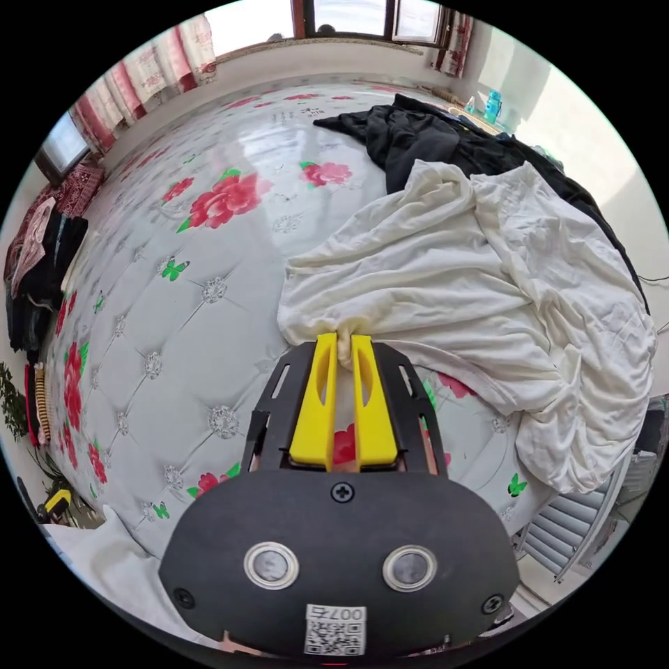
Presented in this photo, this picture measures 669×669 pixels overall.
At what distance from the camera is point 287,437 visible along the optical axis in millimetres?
64

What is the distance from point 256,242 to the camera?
221mm

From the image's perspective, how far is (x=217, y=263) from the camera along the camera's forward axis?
215 mm

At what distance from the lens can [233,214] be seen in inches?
9.23

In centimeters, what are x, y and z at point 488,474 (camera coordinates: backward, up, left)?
(-15.2, -15.1, -17.4)

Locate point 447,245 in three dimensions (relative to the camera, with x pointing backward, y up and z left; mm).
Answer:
(-188, 111, -127)

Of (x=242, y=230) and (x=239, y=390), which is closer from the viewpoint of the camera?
(x=239, y=390)

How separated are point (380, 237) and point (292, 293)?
109 mm

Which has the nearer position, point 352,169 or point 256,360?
point 256,360

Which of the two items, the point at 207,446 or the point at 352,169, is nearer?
the point at 207,446

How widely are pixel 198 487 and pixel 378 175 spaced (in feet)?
1.677

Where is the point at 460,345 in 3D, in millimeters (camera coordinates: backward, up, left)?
(-172, -2, -123)

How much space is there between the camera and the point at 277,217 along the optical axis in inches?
9.06

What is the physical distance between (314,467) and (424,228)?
9.44 inches

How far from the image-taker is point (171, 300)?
205 mm

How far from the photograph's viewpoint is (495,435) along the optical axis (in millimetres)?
162

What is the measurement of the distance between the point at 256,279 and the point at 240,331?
63 millimetres

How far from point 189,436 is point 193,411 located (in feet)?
0.102

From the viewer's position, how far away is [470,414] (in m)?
0.169

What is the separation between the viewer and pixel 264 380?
0.184 m

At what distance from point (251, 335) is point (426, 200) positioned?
256 millimetres
